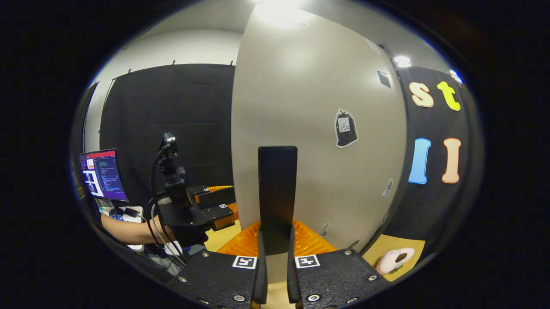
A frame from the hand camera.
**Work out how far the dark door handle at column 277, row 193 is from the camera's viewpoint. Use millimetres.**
about 121mm

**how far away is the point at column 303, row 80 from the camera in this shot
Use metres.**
about 0.131m

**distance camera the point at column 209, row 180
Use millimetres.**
about 857mm

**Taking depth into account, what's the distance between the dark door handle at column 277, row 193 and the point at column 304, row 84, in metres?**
about 0.134m

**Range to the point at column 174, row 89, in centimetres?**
about 62.1cm

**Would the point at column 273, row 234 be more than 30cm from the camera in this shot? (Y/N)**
N

